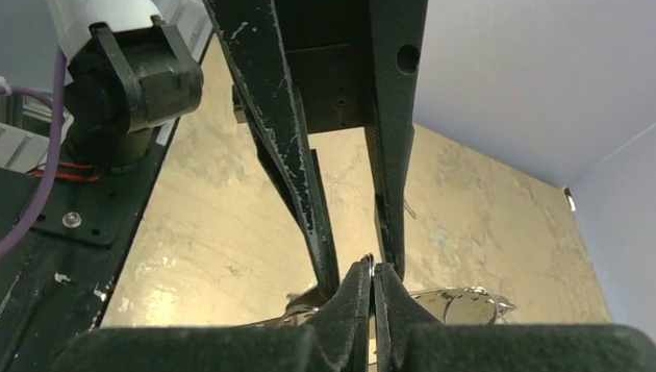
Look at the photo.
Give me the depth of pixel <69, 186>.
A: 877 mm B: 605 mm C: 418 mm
C: 418 mm
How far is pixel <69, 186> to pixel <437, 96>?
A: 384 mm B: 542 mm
B: 542 mm
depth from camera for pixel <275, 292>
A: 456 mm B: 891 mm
A: 456 mm
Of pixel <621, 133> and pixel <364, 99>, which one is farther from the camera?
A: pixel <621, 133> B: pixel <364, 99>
A: pixel <621, 133>
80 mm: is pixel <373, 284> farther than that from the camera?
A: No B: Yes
B: Yes
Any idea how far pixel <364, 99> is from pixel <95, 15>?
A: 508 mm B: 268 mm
B: 268 mm
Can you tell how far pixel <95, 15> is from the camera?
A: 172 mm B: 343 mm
B: 343 mm
